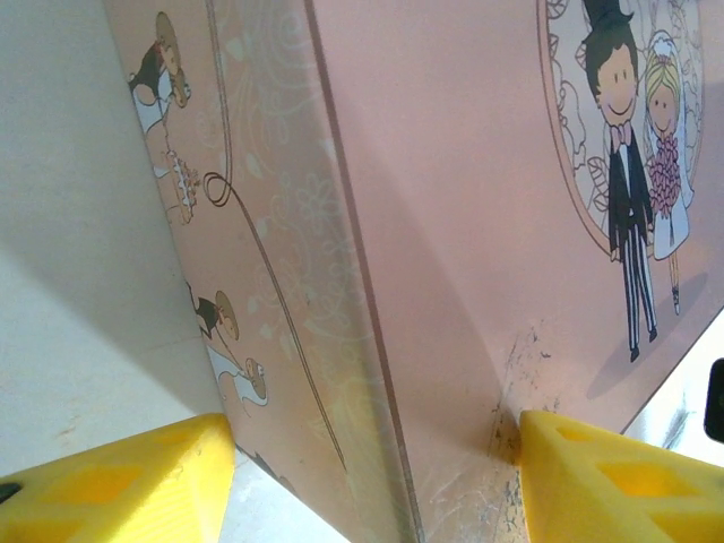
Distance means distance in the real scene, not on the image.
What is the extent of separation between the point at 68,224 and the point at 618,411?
15.6 centimetres

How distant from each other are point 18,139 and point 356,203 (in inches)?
3.71

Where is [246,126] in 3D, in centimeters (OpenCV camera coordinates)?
(-1.9, -2.4, 7.4)

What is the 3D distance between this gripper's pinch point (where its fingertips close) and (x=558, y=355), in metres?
0.05

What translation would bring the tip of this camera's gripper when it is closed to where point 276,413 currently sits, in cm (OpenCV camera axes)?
(-2.1, -0.2, 0.8)

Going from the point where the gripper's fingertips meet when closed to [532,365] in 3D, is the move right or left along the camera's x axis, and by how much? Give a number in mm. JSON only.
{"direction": "right", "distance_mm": 34}

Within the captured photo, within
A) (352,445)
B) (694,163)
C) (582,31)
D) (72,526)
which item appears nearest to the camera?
(72,526)

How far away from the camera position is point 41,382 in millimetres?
110

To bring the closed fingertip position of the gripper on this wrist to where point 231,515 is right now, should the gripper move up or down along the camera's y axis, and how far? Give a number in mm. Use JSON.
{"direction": "down", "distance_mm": 44}

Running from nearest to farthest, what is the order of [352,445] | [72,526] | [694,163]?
[72,526] → [352,445] → [694,163]

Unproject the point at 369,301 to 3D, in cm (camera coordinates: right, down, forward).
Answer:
(0.1, 0.4, 6.5)

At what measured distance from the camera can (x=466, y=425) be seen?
8.0cm

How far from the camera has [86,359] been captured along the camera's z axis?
0.12 meters

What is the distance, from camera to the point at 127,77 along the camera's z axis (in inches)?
4.51

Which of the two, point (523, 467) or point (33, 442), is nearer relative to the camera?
point (523, 467)

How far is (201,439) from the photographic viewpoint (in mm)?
79

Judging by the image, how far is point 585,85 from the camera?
10.4 cm

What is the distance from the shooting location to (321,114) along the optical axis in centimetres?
6.0

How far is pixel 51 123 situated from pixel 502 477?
13.3cm

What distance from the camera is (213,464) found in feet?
0.27

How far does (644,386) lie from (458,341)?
0.09 metres

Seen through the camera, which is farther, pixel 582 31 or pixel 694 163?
pixel 694 163

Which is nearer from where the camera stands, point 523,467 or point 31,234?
point 523,467

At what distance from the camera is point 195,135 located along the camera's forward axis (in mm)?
90

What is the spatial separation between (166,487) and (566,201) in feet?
0.31

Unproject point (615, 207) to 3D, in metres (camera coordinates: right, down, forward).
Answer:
(0.067, -0.017, 0.117)

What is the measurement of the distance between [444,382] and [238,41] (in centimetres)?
6.4
